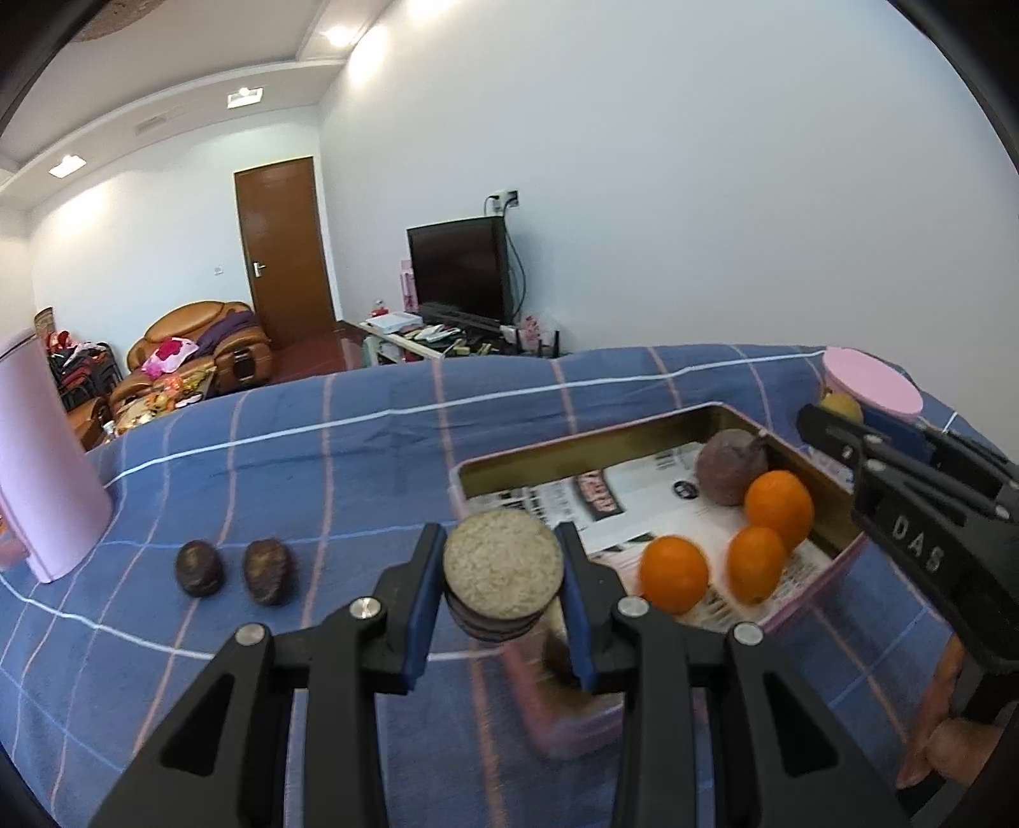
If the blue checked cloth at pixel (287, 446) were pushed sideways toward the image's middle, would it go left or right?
right
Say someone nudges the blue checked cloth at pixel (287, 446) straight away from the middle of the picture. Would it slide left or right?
left
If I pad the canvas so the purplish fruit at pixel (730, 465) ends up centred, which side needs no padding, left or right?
left
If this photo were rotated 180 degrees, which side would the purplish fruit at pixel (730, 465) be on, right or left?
left
